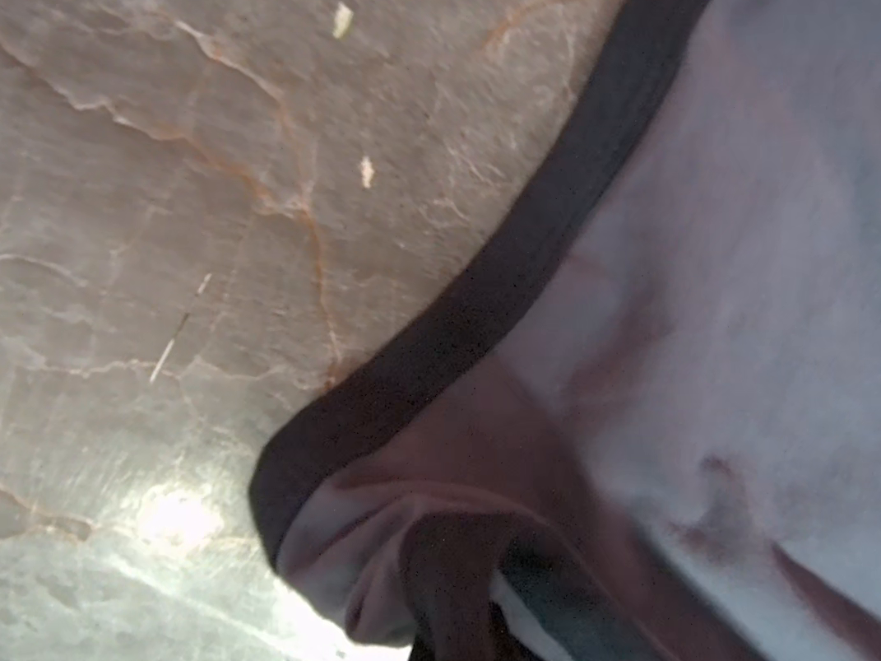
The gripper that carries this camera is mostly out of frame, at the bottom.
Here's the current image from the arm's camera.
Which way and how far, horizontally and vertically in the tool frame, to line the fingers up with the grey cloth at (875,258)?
Right: 9.5 centimetres, then up: 4.2 centimetres.
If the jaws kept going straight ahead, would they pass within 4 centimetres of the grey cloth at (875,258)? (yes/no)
No.
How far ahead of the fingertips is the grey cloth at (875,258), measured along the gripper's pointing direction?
Roughly 5.7 centimetres.
